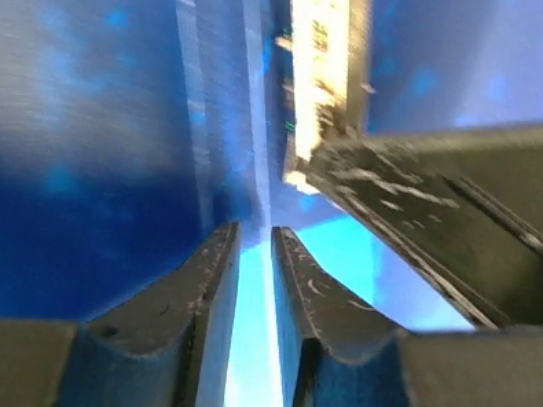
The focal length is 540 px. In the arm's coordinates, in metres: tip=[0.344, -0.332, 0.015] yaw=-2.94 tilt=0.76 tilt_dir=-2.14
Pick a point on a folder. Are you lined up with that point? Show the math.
Folder: at (22, 41)
Where the gripper would land if lowered straight down: (237, 231)
Gap right in the image: about -0.052 m
Gap up in the image: about 0.056 m
Image right, in the arm's axes = (cos(yaw), sin(yaw)) = (cos(-2.94), sin(-2.94)) = (-0.980, -0.200)
Image up, in the arm's axes = (-sin(yaw), cos(yaw)) = (0.200, -0.980)
Move = gap right * image right + gap up * image up = -0.052 * (-0.980, -0.200) + 0.056 * (0.200, -0.980) = (0.062, -0.044) m
Goal = tip + move = (0.344, -0.332) + (0.062, -0.044) = (0.406, -0.376) m
Length of the move = sqrt(0.062^2 + (-0.044)^2) = 0.076 m
Lined up (within 0.02 m)? 0.076 >= 0.02, so no
